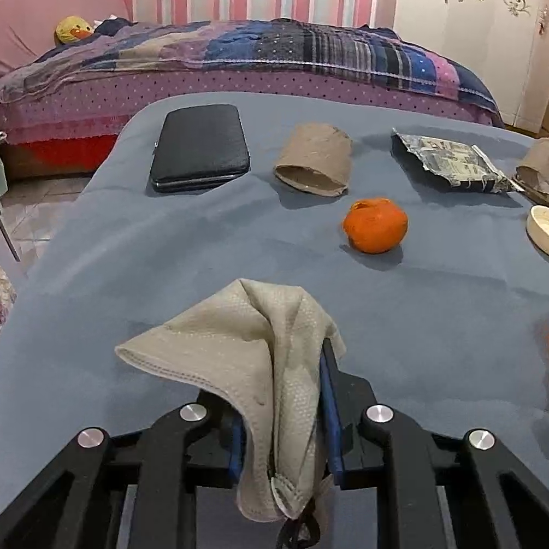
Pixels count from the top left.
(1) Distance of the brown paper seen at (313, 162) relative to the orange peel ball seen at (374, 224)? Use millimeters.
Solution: 70 mm.
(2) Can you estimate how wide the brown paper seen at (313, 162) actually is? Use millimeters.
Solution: 54 mm.
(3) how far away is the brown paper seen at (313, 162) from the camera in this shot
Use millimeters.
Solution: 235 mm.
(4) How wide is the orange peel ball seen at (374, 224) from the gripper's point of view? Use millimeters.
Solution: 38 mm.
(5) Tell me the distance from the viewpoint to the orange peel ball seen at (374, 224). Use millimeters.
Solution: 198 mm.
